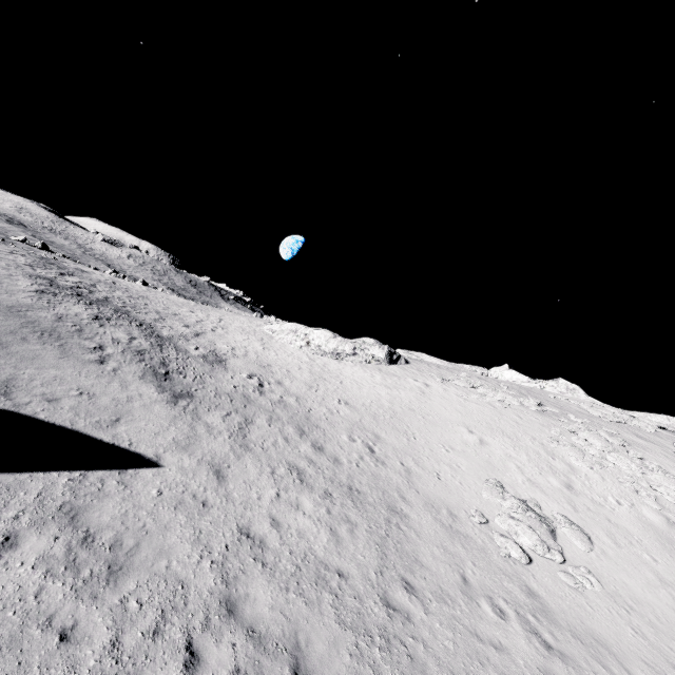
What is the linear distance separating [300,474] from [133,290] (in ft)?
114

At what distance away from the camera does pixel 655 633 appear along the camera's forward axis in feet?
35.3

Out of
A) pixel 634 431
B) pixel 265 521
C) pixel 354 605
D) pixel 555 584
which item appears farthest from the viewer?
pixel 634 431

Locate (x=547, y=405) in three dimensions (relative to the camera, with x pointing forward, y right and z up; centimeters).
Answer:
(3036, 1893, -612)

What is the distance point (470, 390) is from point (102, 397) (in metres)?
27.3

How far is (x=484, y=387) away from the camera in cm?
3122

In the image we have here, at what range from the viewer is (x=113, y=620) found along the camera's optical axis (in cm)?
584

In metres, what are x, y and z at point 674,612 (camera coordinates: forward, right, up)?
(11.84, 11.82, -9.64)

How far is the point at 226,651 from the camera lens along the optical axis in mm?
6117

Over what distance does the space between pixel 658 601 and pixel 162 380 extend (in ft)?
70.0

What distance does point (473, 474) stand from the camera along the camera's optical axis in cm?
1719

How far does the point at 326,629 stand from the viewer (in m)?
7.27

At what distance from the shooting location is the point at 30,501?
733 centimetres

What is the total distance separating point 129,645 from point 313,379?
64.1ft

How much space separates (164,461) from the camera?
10.4 m

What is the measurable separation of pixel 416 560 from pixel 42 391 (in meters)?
13.2

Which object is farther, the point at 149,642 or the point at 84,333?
the point at 84,333

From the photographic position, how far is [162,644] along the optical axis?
5.80m

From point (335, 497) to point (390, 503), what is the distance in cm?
232

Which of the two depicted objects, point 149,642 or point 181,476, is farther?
point 181,476

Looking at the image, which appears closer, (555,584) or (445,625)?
(445,625)

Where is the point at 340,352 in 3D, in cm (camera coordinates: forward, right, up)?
(3216, 25, -146)

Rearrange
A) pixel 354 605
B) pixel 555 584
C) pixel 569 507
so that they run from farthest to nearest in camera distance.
pixel 569 507
pixel 555 584
pixel 354 605
